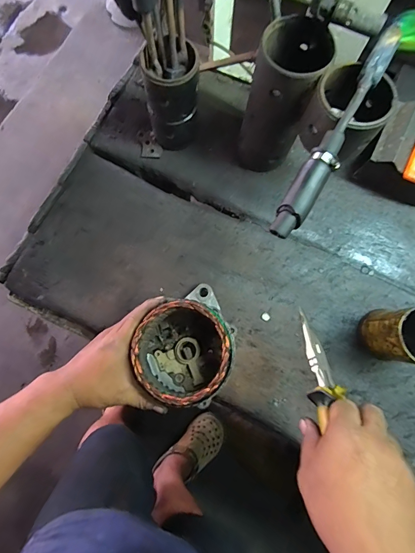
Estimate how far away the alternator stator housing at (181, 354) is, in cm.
48.2
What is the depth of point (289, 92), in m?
0.466
